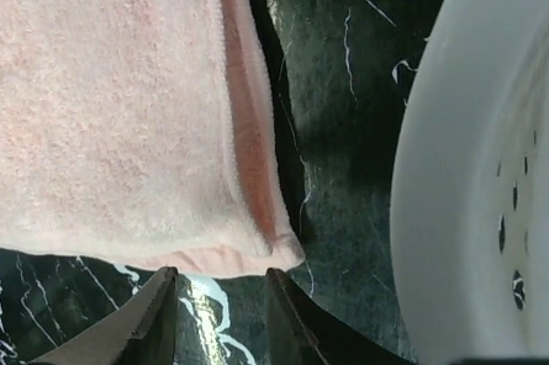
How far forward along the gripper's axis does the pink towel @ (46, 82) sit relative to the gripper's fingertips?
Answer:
I'd say 8.5 cm.
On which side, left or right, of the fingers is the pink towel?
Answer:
That's left.
